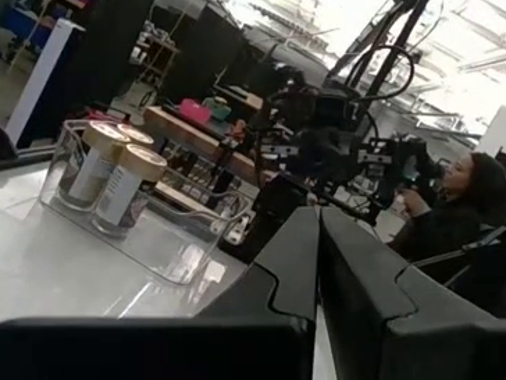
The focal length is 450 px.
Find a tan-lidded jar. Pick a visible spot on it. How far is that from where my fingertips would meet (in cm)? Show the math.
Where the fingertips would meet: pixel (321, 230), depth ≈ 11.0 cm
Tan-lidded jar: pixel (135, 176), depth ≈ 59.4 cm
Ahead = object depth − fingertip depth = 59.4 − 11.0 = 48.4 cm
Right of the fingertips ≈ -20.0 cm
Down from the fingertips ≈ 1.3 cm
Straight-line distance = √(ahead² + right² + down²) = √(48.4² + (-20.0)² + 1.3²) = 52.4 cm
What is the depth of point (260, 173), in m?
0.64
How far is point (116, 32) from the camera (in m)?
3.30
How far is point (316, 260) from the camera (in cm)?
7.6
